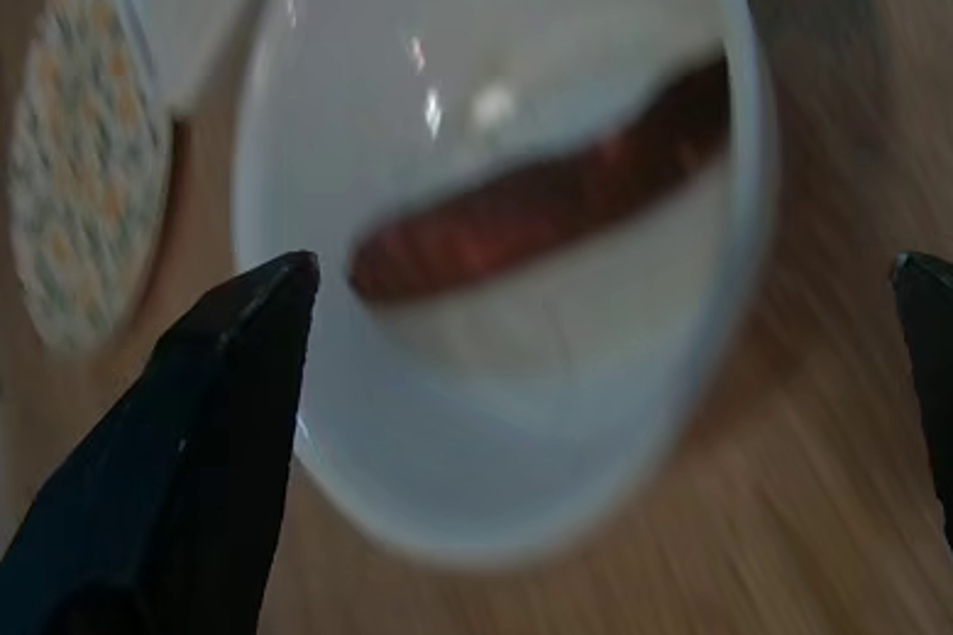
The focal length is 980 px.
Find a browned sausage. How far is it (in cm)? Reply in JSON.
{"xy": [551, 203], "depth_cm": 19.6}
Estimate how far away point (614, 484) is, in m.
0.15
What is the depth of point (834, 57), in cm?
18.2
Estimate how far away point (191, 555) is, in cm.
7.1
